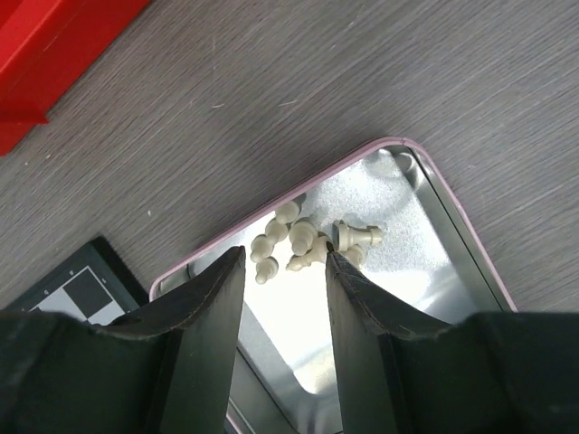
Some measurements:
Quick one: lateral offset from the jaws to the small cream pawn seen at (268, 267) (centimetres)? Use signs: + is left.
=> 1.3
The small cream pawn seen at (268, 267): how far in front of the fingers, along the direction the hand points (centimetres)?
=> 5.1
